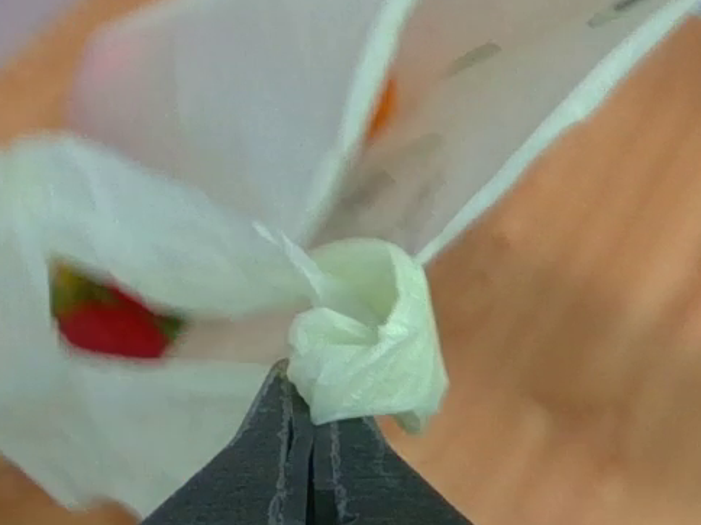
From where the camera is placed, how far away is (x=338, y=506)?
91 millimetres

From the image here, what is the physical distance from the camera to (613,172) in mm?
622

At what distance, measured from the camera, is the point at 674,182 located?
0.624 meters

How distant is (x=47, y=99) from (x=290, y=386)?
0.521 m

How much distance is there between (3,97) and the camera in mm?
599

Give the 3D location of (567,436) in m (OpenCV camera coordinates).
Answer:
(0.120, 0.097, 0.529)

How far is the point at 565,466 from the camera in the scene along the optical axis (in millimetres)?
521

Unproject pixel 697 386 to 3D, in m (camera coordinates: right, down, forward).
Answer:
(0.201, 0.073, 0.554)

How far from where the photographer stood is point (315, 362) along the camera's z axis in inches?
4.97

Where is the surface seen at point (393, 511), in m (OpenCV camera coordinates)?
(0.004, 0.024, 0.090)

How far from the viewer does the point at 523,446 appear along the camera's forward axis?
52.3 cm

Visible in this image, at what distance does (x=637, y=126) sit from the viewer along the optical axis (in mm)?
644

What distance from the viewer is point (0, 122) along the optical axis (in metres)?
0.589
